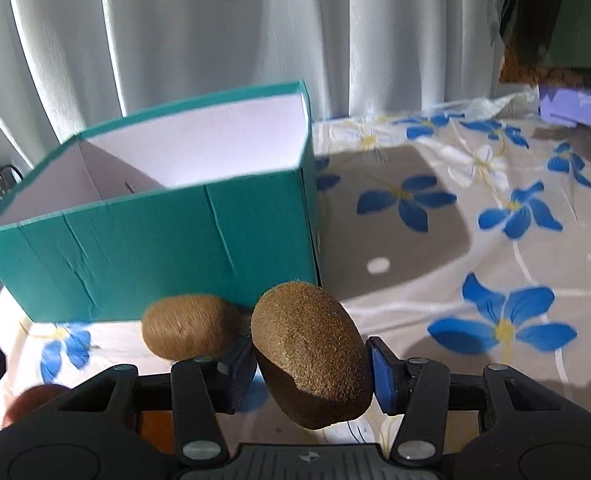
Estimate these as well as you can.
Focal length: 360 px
(1) Which of these is closer to the viewer: the spot at x=201, y=403 or the spot at x=285, y=191?
A. the spot at x=285, y=191
B. the spot at x=201, y=403
Solution: B.
(2) does the spot at x=451, y=466 exceed 8 centimetres in distance from the camera
A. Yes
B. No
Solution: B.
(3) distance from the spot at x=477, y=443 to the spot at x=285, y=191?
A. 7.6 centimetres
B. 16.2 centimetres
C. 34.5 centimetres
Solution: B.
(4) Tell me if the spot at x=15, y=135 is beyond 30 centimetres from the camera.
A. Yes
B. No
Solution: A.
(5) More than 31 centimetres between the camera and the spot at x=332, y=69?
A. No
B. Yes
Solution: B.
